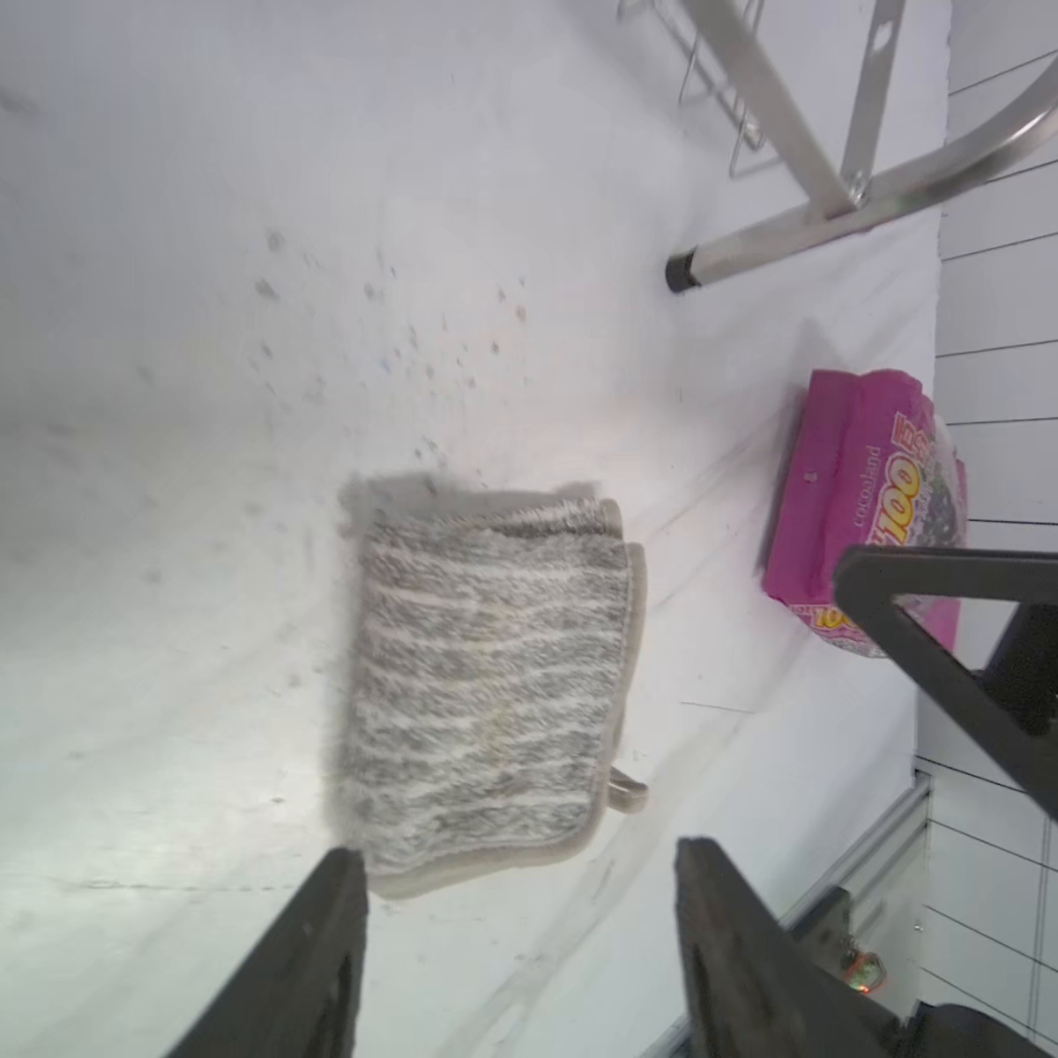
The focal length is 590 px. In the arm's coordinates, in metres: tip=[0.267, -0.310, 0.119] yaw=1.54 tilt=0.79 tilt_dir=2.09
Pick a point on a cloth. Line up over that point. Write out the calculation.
Cloth: pixel (485, 678)
Spot straight below the gripper: (262, 691)
Gap right in the picture ≈ 0.070 m
Gap up in the picture ≈ -0.008 m, ignoring height (the point only appears above the landing spot because of the viewpoint)
Picture right, in the arm's axes = (cos(yaw), sin(yaw)) = (cos(1.54), sin(1.54)) = (0.031, 1.000)
Picture up, in the arm's axes = (-sin(yaw), cos(yaw)) = (-1.000, 0.031)
Move = gap right * picture right + gap up * picture up = 0.070 * (0.031, 1.000) + (-0.008) * (-1.000, 0.031) = (0.010, 0.070) m
Goal = tip + move = (0.267, -0.310) + (0.010, 0.070) = (0.277, -0.240) m
Distance to move = sqrt(0.010^2 + 0.070^2) = 0.071 m
Lined up before the move (within 0.02 m)? 0.071 >= 0.02, so no
